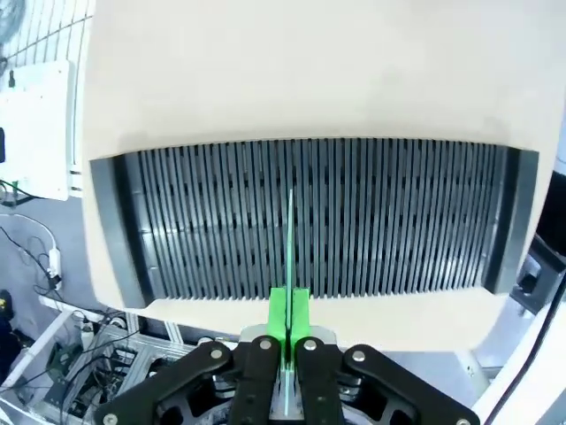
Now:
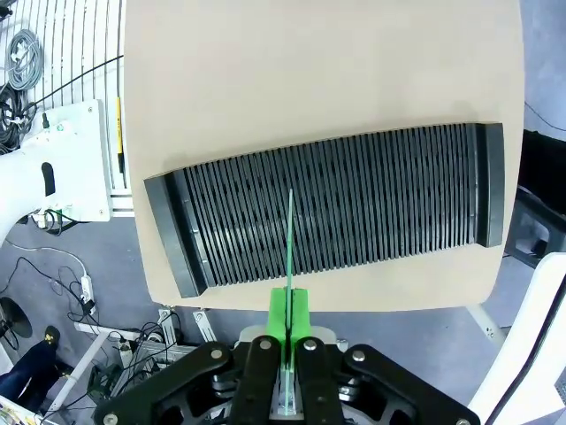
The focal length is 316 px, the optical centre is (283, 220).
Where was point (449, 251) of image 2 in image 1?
[450, 293]
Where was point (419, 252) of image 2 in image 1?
[416, 290]
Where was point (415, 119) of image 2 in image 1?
[432, 131]
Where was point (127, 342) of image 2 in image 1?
[90, 323]
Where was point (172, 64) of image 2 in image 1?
[146, 21]
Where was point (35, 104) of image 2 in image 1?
[6, 60]
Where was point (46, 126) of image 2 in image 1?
[12, 85]
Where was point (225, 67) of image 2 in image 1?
[209, 31]
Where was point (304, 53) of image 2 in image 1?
[310, 25]
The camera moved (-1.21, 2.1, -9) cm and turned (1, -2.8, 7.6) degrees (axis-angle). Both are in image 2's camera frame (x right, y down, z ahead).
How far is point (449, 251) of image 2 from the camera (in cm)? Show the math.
In image 1: (450, 293)
Lens distortion: too large to triangulate
Depth ≈ 45.1 cm
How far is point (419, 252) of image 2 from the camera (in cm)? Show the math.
In image 1: (416, 290)
Lens distortion: too large to triangulate
Depth ≈ 43.3 cm
